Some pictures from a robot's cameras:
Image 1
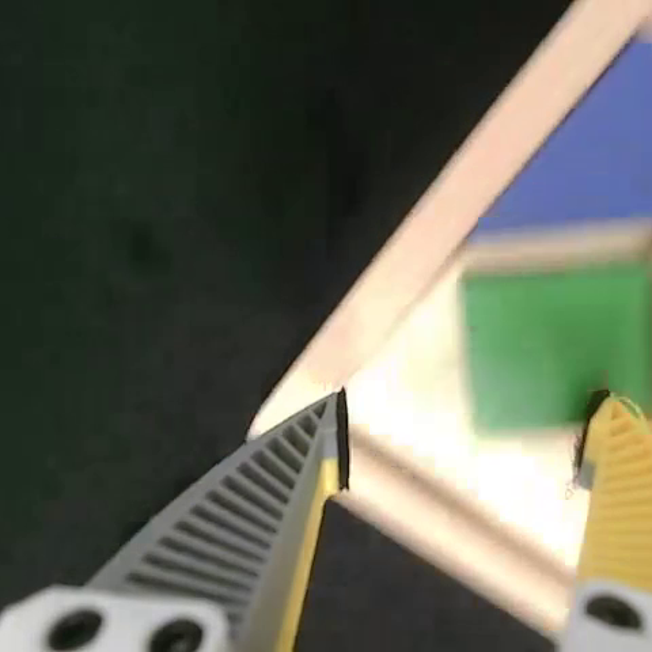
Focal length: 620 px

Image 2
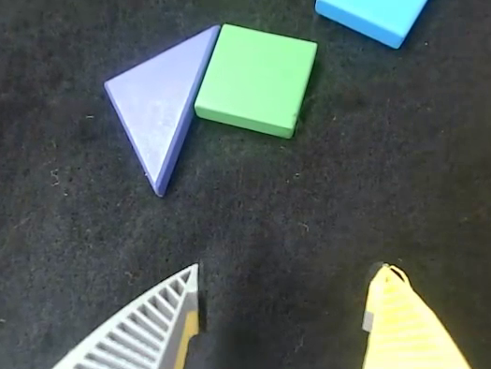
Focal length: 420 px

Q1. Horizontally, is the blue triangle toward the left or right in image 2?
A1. left

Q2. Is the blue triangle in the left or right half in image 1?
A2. right

